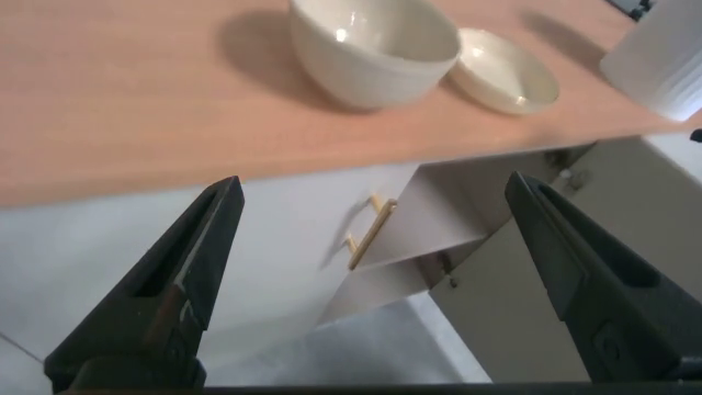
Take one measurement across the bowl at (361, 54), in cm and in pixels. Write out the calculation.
Actual span ~ 12.9 cm
Edges: (297, 54), (457, 54)
Apparent span = 457 - 297 = 160 px
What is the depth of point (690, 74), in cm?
45.7
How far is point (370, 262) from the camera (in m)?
0.65
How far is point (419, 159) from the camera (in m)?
0.32
